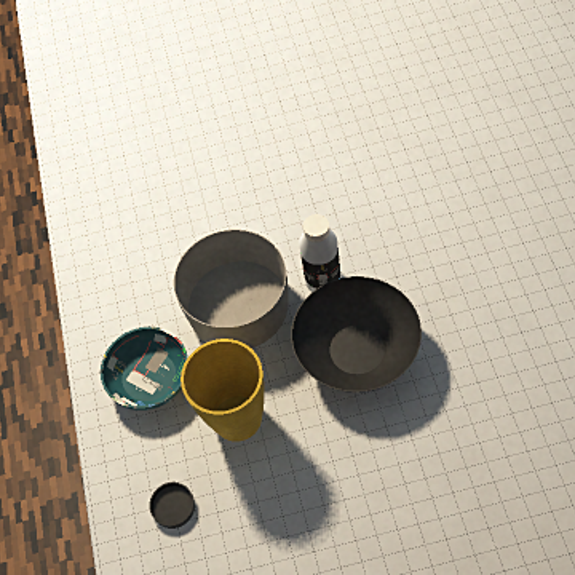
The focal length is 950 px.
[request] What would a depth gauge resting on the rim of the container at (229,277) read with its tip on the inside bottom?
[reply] ~0.07 m
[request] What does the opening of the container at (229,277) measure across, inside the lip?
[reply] ~0.13 m
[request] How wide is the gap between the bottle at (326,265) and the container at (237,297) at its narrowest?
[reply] ~0.02 m
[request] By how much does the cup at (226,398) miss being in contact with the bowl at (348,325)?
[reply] ~0.05 m
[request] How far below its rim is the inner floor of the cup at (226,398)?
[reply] ~0.12 m
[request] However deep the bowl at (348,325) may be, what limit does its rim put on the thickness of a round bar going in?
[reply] ~0.15 m
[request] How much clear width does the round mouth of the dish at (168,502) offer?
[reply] ~0.05 m
